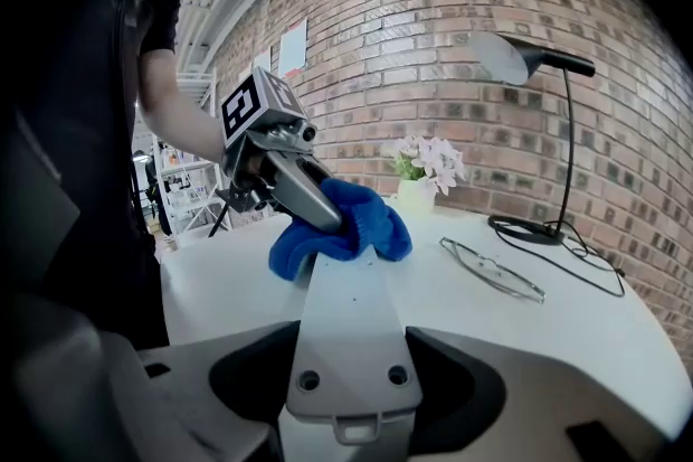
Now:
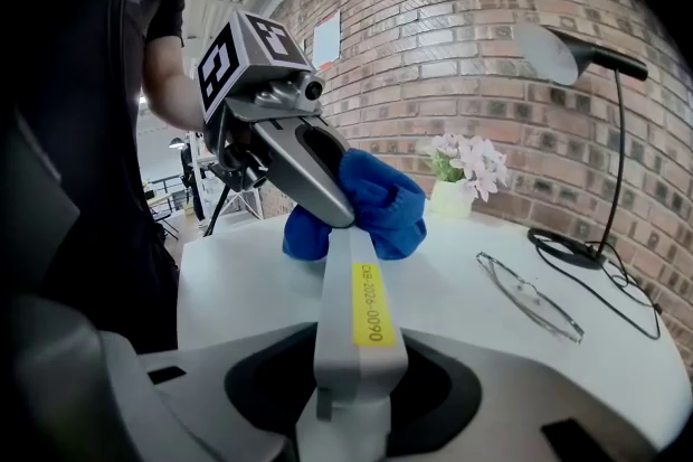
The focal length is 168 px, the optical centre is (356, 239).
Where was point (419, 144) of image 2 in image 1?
[383, 147]
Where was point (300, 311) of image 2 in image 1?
[286, 303]
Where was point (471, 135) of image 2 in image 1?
[430, 136]
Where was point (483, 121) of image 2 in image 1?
[441, 122]
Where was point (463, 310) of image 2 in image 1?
[432, 286]
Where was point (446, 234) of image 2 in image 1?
[412, 227]
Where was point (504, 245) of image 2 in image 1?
[465, 231]
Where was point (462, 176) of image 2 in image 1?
[423, 174]
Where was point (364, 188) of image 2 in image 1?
moved
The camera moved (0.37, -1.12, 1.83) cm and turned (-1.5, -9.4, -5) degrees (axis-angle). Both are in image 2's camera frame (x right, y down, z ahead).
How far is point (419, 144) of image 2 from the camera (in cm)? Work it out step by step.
Same point in image 1: (383, 147)
Lens distortion: too large to triangulate
Depth ≈ 47.1 cm
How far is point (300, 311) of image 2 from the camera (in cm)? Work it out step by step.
Same point in image 1: (286, 303)
Lens distortion: small
With the camera's turn undone = (286, 303) rotated by (1.5, 9.4, 5) degrees = (312, 290)
Shift in y = 290 − 311 = -21 px
Pixels from centre = 290 − 239 = 51 px
Depth = (focal length × move down − pixels from centre × move ahead) / shift = (168 × (-1.12) − 51 × 1.83) / (-21) = (-188.16 − 93.33) / (-21) = -281.49 / (-21) = 13.4 cm
